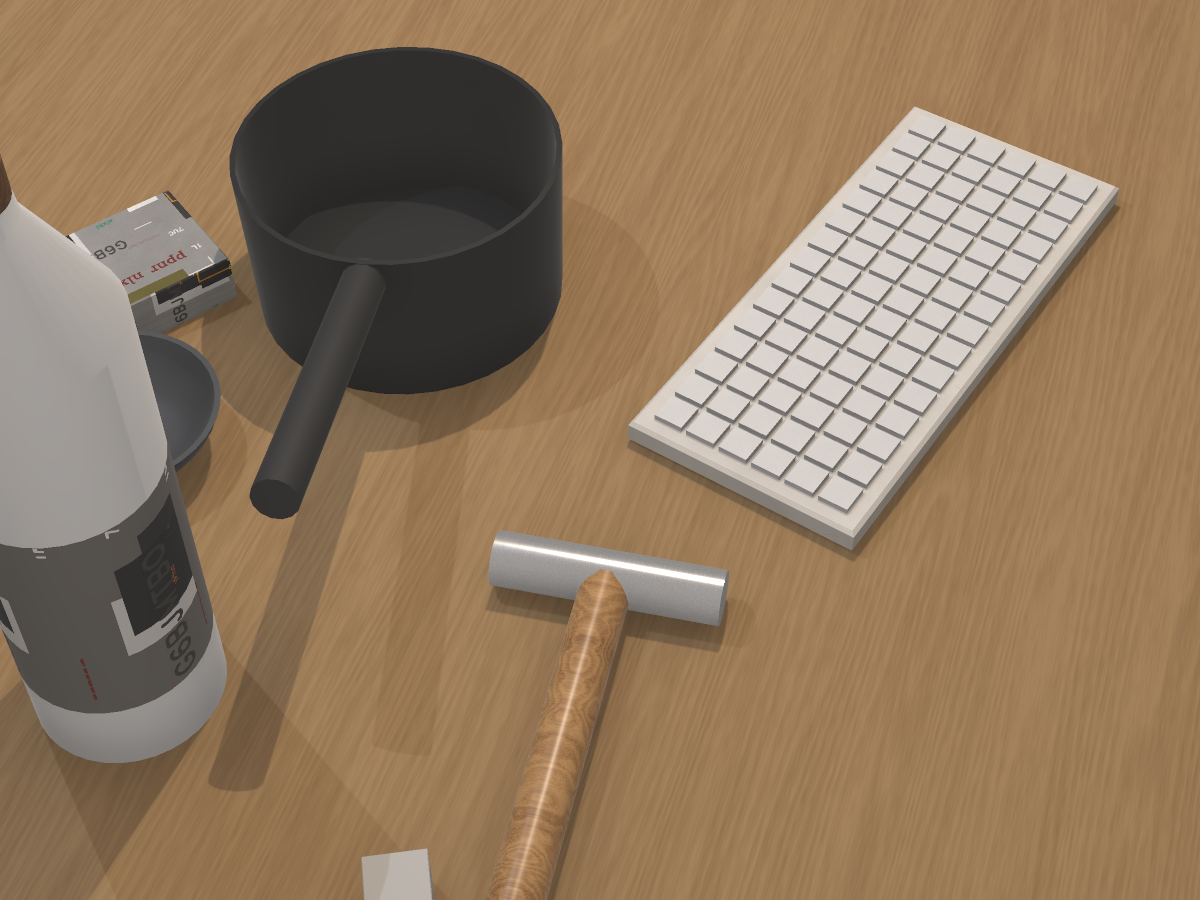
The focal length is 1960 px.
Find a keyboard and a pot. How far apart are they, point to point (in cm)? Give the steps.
Keyboard: at (874, 325), depth ≈ 102.6 cm
Pot: at (390, 196), depth ≈ 111.6 cm
Difference in the image plane ≈ 27.4 cm
Depth difference = 111.6 - 102.6 = 9.0 cm
Total distance = √(difference in the image plane² + depth difference²) = √(27.4² + 9.0²) = 28.8 cm
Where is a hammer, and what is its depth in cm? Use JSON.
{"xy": [579, 677], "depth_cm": 87.2}
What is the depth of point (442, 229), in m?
1.097
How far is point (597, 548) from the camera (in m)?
0.921
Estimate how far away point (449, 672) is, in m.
0.906
